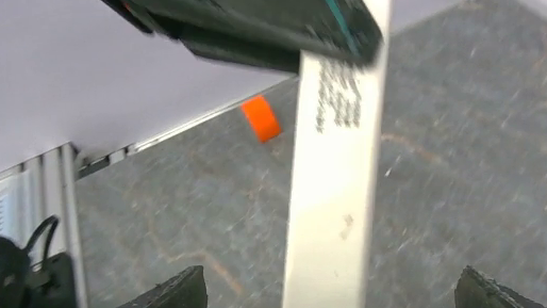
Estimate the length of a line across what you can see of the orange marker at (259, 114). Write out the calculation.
True size ≈ 5.7 cm
Edge pixels: (251, 99), (272, 137)
Apparent size = √((272 − 251)² + (137 − 99)²) = 43 px
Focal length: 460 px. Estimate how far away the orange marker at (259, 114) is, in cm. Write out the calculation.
Distance from the camera = focal length × true size ÷ apparent size = 460 × 5.7 ÷ 43 = 61.0 cm
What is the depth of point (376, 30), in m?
0.148
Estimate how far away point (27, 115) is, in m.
0.643
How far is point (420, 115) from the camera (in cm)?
58.9
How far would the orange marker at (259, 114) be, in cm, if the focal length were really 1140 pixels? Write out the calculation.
Distance from the camera = focal length × true size ÷ apparent size = 1140 × 5.7 ÷ 43 = 151.1 cm
